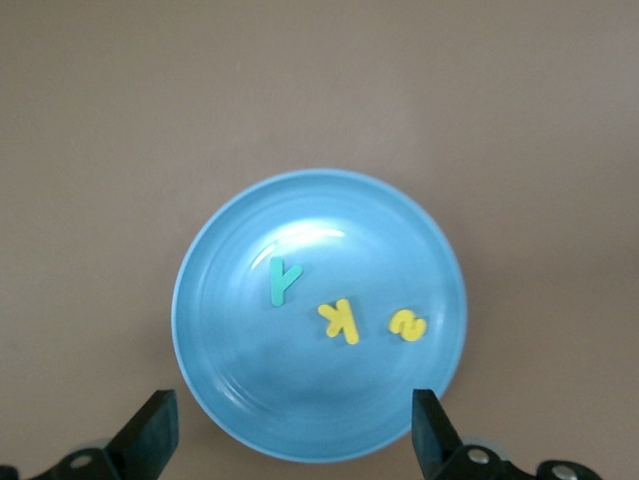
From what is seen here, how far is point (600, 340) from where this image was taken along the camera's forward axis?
0.999ft

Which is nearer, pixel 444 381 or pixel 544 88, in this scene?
pixel 444 381

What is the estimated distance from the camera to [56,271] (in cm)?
27.7

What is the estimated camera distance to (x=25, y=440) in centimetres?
27.3

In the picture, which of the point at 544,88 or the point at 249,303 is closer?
the point at 249,303

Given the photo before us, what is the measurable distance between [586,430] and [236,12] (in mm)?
409

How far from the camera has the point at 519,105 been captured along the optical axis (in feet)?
0.994

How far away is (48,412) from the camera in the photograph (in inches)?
10.81

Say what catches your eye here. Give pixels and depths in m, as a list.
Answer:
- plate (215, 387): 0.268 m

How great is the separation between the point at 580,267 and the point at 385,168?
0.560 ft

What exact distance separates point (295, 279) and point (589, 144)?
0.249 m

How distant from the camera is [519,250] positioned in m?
0.301

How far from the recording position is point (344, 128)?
29.3 centimetres

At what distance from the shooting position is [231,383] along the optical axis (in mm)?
273

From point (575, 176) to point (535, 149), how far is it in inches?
1.51

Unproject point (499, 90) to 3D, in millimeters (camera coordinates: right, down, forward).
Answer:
(137, -114, 302)

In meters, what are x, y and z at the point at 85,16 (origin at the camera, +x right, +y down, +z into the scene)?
(-0.164, -0.156, 0.281)

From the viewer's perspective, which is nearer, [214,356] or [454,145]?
[214,356]
